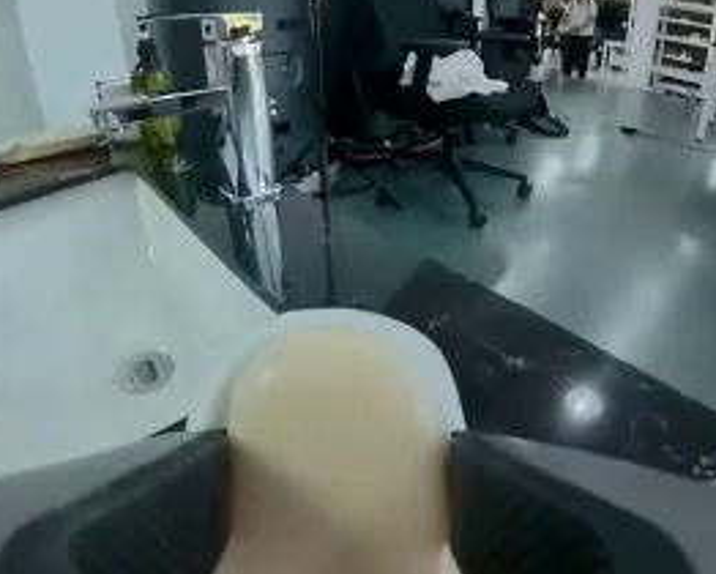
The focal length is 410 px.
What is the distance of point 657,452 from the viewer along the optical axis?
0.557 feet

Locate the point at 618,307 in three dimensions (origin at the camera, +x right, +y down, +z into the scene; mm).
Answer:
(844, 82, 1230)

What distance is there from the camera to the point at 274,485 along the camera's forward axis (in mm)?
101

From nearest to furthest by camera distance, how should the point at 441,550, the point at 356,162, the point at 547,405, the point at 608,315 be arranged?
the point at 441,550 → the point at 547,405 → the point at 608,315 → the point at 356,162

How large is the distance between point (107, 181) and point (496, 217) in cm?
147.2

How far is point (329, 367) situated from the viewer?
10.4cm

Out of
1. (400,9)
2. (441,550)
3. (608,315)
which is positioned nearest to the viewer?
(441,550)

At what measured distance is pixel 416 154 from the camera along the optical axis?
6.720 ft

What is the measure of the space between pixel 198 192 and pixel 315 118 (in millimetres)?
1286

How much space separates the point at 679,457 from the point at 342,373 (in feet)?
0.584

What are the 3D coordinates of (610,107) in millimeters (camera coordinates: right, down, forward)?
(2404, -1615, 3328)

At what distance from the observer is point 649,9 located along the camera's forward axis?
12.179 feet

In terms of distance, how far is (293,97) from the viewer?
4.824 ft

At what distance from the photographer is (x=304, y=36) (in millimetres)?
1365

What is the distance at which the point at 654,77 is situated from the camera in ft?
13.879

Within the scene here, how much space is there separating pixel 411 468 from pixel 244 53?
34.8cm

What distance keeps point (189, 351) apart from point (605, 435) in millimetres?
410

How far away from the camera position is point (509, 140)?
2.444m

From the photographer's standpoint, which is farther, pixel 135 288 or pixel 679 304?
pixel 679 304

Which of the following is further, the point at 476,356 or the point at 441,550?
the point at 476,356

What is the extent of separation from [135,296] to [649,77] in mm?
5991

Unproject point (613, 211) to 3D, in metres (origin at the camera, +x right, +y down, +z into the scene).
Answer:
(1.182, -0.321, 1.723)

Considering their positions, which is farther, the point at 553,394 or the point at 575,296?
the point at 575,296
